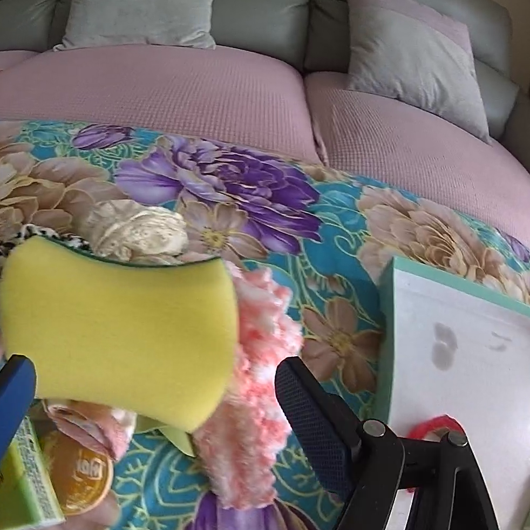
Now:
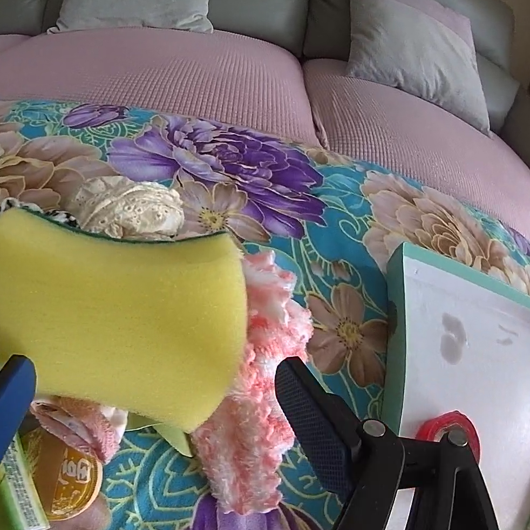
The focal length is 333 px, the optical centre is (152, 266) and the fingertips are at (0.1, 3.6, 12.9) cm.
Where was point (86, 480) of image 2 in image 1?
[98, 477]
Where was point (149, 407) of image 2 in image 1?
[151, 410]
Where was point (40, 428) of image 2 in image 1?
[56, 431]
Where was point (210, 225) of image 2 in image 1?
[212, 243]
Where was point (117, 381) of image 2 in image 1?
[127, 387]
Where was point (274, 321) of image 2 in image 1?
[267, 333]
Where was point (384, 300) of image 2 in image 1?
[376, 311]
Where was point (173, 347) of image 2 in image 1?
[175, 357]
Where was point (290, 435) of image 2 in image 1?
[283, 436]
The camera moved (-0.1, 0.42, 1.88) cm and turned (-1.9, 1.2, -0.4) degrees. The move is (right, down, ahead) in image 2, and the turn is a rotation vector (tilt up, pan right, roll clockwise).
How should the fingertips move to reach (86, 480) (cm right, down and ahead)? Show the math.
Match in image 1: (98, 477)
Lens distortion: large, but it mostly cancels out here
With the camera's turn undone = (98, 477) rotated by (1.9, -1.2, 0.4) degrees = (91, 462)
Shift in y = 462 - 480 = -18 px
Pixels from centre = 462 - 266 = 196 px
Depth = (focal length * move down - pixels from centre * move ahead) / shift = (333 * 0.42 - 196 * 1.88) / (-18) = (139.86 - 368.48) / (-18) = -228.62 / (-18) = 12.7 cm
Right of the camera ≈ -3.0 cm
Down from the camera ≈ 9.7 cm
Offset = (right, down, depth) - fingertips = (-3.0, 9.7, 12.7) - (0.1, 3.6, 12.9) = (-3.1, 6.1, -0.2) cm
Would the fingertips close on that exact spot? no
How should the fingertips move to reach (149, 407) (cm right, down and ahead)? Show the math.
Match in image 1: (151, 410)
Lens distortion: too large to triangulate
Estimated depth ≈ 11.6 cm
Right of the camera ≈ -0.1 cm
Down from the camera ≈ 5.2 cm
Offset = (right, down, depth) - fingertips = (-0.1, 5.2, 11.6) - (0.1, 3.6, 12.9) = (-0.2, 1.6, -1.3) cm
Would the fingertips close on that exact spot? maybe
